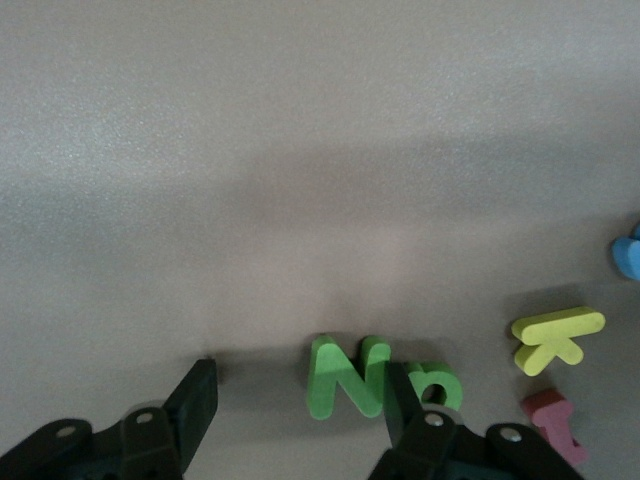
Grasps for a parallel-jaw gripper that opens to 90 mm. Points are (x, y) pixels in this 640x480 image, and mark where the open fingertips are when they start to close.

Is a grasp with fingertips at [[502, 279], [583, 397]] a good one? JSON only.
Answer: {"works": false, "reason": "blocked"}

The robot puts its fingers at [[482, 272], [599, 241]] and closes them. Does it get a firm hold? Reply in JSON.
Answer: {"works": false, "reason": "misses"}

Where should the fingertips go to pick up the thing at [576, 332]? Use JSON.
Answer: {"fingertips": [[495, 346], [607, 316]]}

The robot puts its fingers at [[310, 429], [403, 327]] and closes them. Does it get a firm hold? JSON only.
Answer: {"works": true}

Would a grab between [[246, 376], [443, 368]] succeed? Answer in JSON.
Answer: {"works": false, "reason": "blocked"}

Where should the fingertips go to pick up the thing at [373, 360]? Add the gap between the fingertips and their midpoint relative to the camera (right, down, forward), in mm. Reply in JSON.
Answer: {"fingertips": [[287, 413], [409, 333]], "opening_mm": 59, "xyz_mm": [10, 52, 155]}

